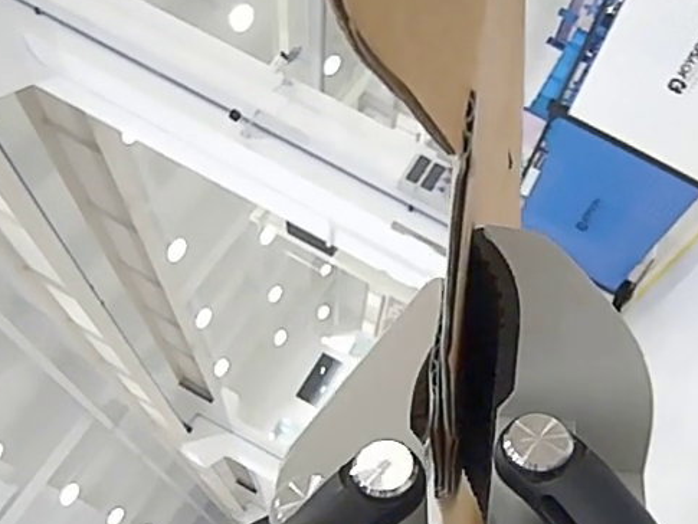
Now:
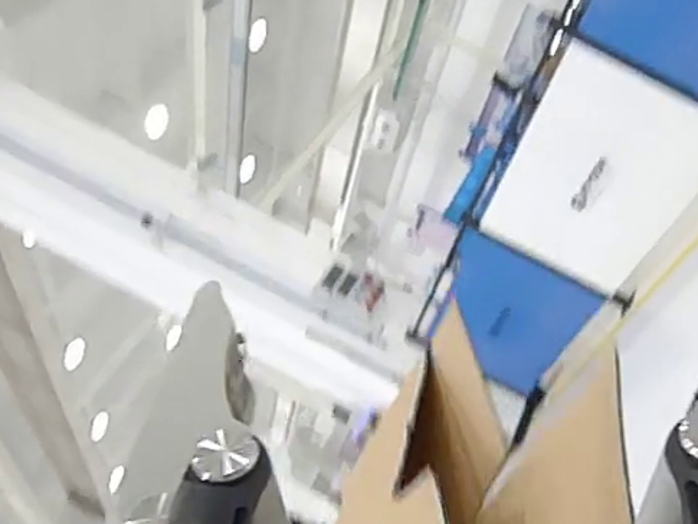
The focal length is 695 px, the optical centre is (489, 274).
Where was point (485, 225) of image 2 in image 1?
[575, 113]
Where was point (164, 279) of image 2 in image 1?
[255, 175]
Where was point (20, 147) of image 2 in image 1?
[113, 43]
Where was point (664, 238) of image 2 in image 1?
out of view
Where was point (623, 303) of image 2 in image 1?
out of view
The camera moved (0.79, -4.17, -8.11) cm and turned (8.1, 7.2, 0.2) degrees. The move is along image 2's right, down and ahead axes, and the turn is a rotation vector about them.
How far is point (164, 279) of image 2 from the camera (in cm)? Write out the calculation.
Match in image 1: (255, 175)
Lens distortion: small
Corrected for the turn = (255, 175) rotated by (-8.1, -7.2, -0.2) degrees = (156, 272)
Disparity in x = 156 - 164 = -8 px, too small to triangulate
Depth ≈ 349.7 cm
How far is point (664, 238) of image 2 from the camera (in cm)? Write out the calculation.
Match in image 1: out of view, so can't triangulate
Depth ≈ 381.1 cm
